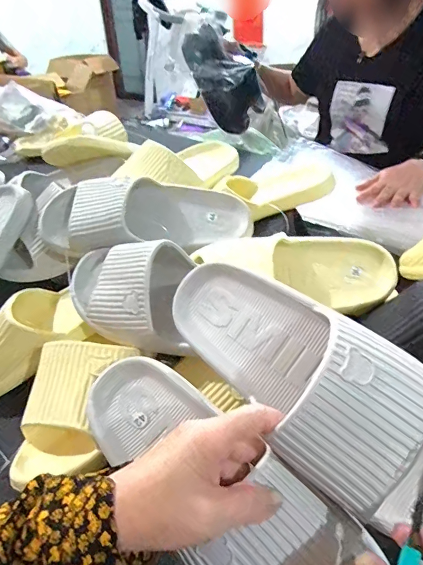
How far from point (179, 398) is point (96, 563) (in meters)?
0.147

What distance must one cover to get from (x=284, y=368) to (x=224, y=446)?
3.61 inches

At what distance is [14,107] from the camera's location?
112.9 centimetres

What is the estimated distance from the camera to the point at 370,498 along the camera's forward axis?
0.253 meters

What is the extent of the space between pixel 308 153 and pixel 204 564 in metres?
0.880

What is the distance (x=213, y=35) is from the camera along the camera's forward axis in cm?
113.2

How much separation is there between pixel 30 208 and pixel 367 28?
93.7 centimetres

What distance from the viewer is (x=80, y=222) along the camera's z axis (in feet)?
1.621

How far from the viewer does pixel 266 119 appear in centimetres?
240.6

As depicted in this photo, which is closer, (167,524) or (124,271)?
(167,524)

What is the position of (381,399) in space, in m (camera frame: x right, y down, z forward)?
(0.105, 0.072, 0.257)

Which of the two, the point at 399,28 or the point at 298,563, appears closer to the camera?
the point at 298,563

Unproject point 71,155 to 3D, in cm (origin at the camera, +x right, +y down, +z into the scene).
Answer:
(-21.4, -19.4, 64.4)

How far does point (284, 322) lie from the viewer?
0.330 metres

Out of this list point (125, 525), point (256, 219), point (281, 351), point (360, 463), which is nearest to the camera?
point (125, 525)

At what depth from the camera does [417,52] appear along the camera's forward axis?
3.351ft

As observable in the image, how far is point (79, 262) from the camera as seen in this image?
49.1 centimetres

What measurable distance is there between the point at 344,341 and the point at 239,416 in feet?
0.271

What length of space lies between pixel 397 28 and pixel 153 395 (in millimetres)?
1048

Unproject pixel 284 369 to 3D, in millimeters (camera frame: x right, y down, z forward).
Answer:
(56, 67, 319)

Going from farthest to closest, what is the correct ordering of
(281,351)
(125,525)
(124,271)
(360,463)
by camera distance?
(124,271) → (281,351) → (360,463) → (125,525)

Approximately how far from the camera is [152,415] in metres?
0.354

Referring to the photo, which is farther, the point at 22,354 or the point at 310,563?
the point at 22,354
